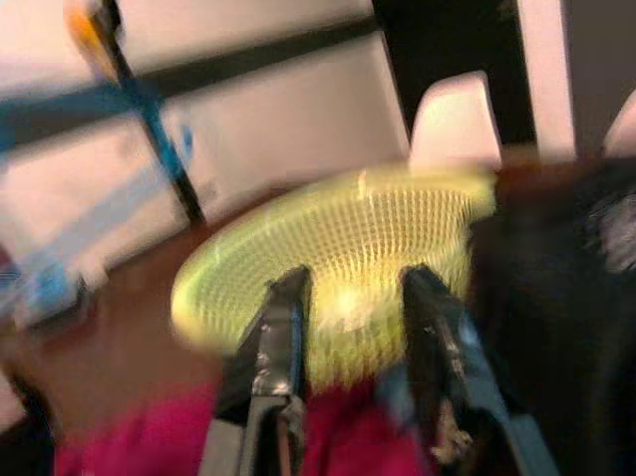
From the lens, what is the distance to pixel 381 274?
361mm

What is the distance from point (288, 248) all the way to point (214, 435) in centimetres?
34.7

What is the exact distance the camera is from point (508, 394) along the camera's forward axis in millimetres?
69

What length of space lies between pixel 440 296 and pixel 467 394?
0.87 inches

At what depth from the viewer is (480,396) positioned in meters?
0.067

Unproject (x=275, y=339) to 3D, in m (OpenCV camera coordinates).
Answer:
(-0.008, 0.019, 0.076)

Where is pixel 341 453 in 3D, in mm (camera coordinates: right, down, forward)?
(12, 110, 206)

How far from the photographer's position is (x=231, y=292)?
369 millimetres

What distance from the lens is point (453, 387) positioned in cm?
6.8

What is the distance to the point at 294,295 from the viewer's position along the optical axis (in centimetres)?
8.9

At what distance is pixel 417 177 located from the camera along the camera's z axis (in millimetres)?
380

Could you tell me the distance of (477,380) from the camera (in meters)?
0.068

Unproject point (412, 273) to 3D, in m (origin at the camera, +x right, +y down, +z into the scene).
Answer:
(0.023, 0.009, 0.098)

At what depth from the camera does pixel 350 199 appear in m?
0.408
